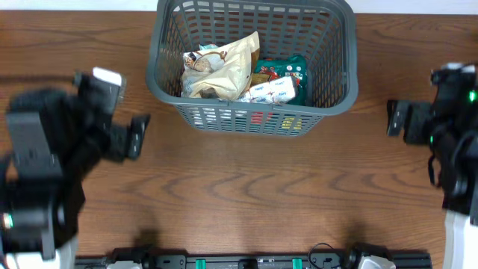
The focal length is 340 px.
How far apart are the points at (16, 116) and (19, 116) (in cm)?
0.4
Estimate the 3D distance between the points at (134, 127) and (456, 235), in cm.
45.2
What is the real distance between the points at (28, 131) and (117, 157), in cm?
16.7
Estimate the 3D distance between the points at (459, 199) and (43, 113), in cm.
47.9
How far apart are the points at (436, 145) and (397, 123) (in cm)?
8.8
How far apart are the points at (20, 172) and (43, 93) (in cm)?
9.2
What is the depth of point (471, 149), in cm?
42.2
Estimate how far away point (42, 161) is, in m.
0.373
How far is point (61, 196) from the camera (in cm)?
35.4
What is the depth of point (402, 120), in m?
0.567
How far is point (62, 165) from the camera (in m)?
0.380
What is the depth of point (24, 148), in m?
0.364
